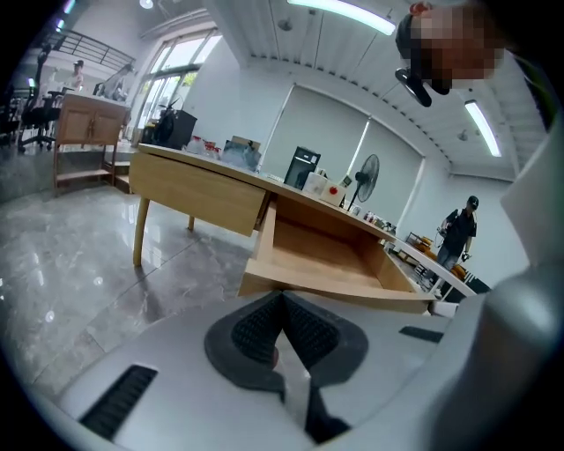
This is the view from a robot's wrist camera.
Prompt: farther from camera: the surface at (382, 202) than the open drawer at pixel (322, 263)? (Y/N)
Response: Y

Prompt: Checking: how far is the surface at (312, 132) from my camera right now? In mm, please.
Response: 2406 millimetres

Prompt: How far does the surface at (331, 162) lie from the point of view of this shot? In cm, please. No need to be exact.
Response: 257 centimetres

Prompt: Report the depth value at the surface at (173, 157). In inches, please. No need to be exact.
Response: 9 inches

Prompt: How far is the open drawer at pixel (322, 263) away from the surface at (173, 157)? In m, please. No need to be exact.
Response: 0.41 metres

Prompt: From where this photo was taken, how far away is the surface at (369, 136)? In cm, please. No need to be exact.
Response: 231 centimetres

